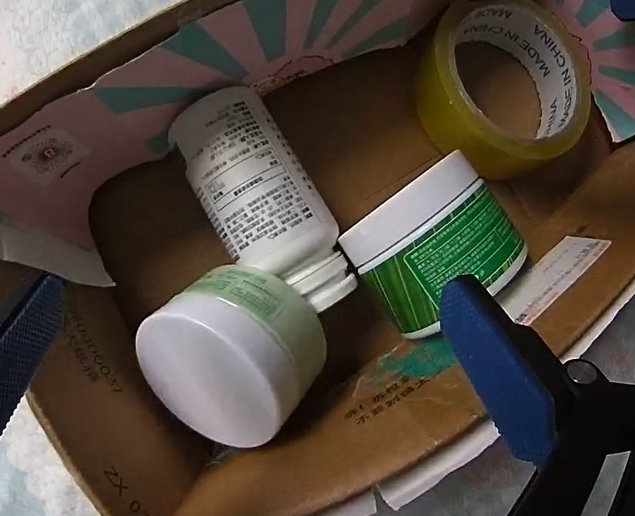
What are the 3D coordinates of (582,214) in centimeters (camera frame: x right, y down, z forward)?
(13.2, -1.3, 19.4)

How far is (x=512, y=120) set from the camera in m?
0.236

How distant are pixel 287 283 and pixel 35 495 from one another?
0.212 m

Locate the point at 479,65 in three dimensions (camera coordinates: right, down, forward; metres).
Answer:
(0.100, -0.108, 0.236)

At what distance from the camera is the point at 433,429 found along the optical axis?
0.136 metres

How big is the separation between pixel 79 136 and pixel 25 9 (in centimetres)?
16.1

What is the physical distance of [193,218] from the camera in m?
0.218

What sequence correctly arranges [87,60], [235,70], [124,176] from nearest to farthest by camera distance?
1. [87,60]
2. [235,70]
3. [124,176]

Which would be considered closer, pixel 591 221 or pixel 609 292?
pixel 609 292

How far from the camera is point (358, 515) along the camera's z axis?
13.7 centimetres

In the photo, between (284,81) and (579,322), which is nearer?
(579,322)

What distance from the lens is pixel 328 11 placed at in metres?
0.174

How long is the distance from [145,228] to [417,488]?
6.79 inches

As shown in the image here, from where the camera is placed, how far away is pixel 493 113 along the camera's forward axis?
235 millimetres

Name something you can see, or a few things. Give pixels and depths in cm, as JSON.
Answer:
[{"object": "white pill bottle", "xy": [254, 184], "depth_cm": 18.2}, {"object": "white lid", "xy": [232, 359], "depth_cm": 15.8}, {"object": "green-labelled jar", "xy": [443, 243], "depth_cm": 16.6}, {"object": "yellow tape roll", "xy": [501, 83], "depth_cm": 23.6}, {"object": "open cardboard box", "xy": [399, 439], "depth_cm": 14.0}]

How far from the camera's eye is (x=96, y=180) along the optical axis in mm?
203

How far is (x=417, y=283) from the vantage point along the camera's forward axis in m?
0.171

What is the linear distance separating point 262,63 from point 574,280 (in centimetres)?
16.4
